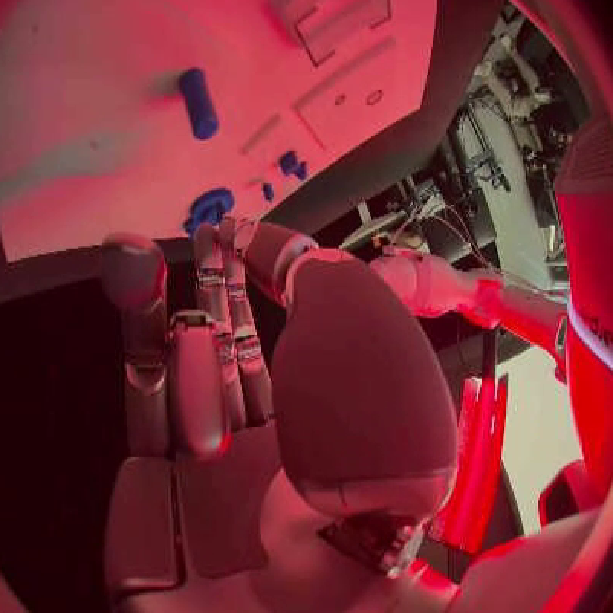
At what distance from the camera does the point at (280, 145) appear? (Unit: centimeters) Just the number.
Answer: 20.9
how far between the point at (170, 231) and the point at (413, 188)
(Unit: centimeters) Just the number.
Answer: 138.7
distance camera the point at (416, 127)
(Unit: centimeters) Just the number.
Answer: 30.8
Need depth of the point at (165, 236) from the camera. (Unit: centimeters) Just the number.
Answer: 24.4
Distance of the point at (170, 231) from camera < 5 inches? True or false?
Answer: false
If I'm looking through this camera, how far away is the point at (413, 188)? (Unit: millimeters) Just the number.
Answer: 1169
